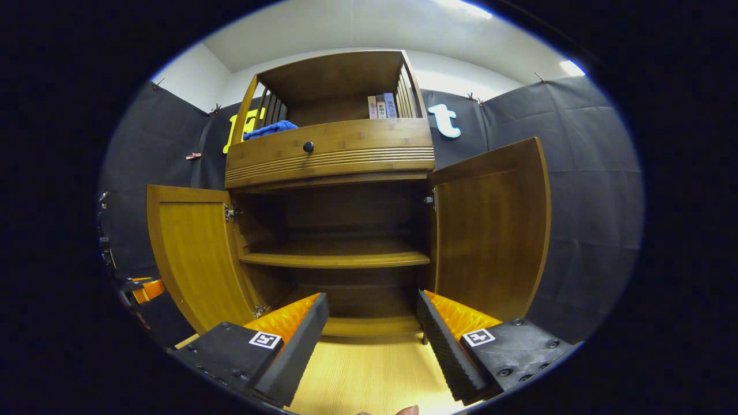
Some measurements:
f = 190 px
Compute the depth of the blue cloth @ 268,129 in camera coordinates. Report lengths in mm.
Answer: 442 millimeters
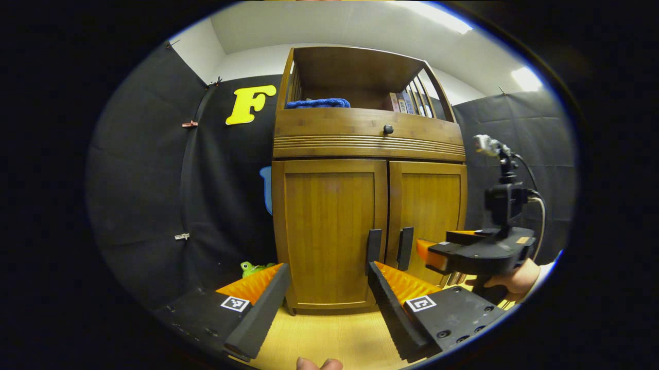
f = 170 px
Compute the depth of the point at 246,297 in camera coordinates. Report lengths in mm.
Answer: 76 millimeters
